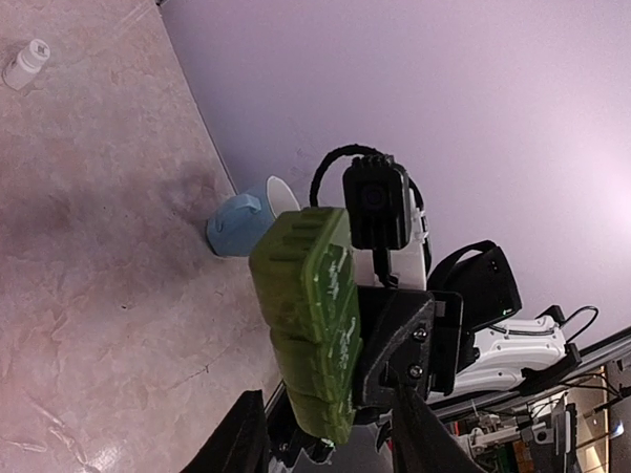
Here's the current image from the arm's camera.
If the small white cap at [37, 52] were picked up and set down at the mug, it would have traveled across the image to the right.
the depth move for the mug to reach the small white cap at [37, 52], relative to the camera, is closer
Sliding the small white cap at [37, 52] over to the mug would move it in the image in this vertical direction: down.
